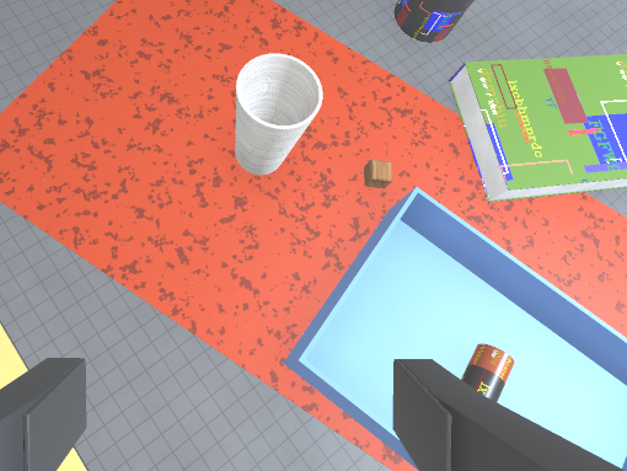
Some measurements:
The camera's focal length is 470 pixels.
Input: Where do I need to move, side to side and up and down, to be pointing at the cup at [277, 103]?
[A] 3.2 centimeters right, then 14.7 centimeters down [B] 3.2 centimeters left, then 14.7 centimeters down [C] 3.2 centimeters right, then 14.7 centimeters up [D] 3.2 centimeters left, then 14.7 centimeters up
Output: [C]
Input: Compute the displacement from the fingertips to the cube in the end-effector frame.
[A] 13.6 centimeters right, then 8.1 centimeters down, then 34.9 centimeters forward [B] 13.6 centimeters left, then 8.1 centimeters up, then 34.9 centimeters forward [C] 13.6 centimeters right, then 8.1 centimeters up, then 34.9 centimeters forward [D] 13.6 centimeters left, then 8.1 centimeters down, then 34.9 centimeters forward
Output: [C]
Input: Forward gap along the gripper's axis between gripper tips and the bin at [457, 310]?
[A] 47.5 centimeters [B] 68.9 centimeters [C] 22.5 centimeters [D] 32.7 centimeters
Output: [D]
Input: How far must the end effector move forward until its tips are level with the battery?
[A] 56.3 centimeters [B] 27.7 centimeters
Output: [B]
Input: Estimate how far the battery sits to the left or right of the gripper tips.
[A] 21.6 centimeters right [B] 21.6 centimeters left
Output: [A]
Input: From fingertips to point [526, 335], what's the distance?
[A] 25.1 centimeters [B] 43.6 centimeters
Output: [B]
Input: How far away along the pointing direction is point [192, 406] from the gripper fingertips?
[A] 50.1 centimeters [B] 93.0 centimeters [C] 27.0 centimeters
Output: [C]
